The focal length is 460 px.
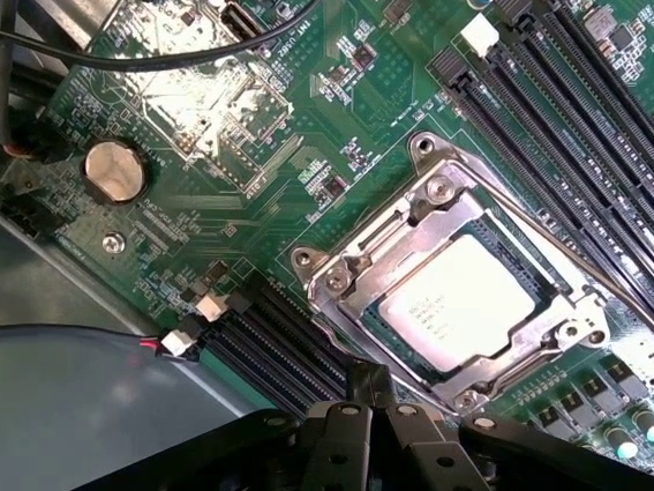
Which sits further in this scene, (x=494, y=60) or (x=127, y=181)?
(x=127, y=181)

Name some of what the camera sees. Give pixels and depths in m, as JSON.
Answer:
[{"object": "motherboard", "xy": [196, 113], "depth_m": 0.148}, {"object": "socket", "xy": [460, 288], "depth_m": 0.152}]

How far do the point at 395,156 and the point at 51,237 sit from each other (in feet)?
0.420

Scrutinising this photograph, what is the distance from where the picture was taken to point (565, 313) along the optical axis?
15.3cm

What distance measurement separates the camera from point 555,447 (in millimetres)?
90

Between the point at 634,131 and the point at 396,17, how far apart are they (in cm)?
7.7

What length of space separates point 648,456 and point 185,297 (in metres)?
0.196

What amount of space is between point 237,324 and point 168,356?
0.027 metres

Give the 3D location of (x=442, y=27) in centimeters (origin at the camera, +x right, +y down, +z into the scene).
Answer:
(3.4, -6.3, 13.2)

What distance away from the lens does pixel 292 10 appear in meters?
0.134

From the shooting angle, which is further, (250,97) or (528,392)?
(528,392)

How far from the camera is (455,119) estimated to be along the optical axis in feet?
0.462

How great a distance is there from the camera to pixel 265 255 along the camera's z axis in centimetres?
16.3

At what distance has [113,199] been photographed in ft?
0.509

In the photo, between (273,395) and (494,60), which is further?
(273,395)

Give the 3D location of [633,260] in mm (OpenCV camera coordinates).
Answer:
(103, 5, 150)

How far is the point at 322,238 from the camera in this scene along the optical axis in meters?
0.159

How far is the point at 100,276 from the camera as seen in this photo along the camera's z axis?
0.566ft
